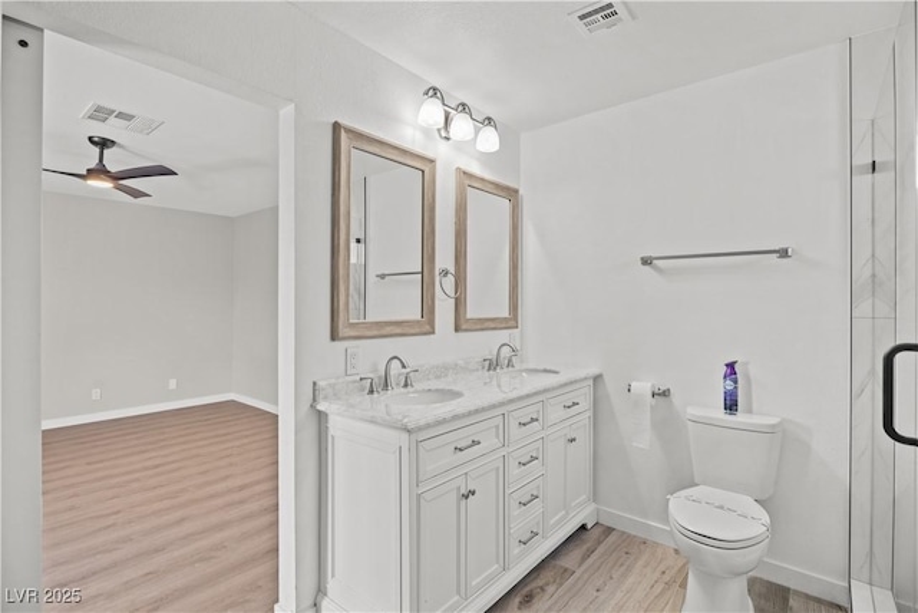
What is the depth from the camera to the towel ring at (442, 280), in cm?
261.1
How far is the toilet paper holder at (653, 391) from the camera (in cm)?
255.6
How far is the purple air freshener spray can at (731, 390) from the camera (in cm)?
228.1
